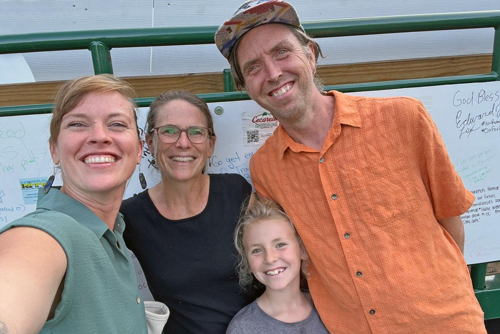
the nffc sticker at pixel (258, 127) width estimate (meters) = 0.113
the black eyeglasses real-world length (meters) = 0.129
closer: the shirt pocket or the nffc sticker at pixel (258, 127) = shirt pocket
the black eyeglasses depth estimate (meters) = 0.915
